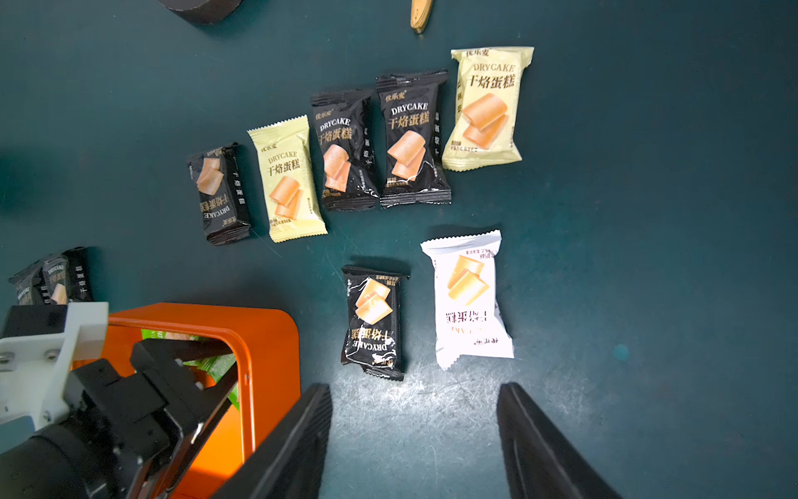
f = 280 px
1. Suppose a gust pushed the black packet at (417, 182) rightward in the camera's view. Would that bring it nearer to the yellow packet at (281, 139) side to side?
no
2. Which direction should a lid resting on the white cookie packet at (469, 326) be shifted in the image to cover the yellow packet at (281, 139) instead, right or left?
left
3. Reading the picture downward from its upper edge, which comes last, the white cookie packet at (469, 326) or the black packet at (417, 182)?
the white cookie packet
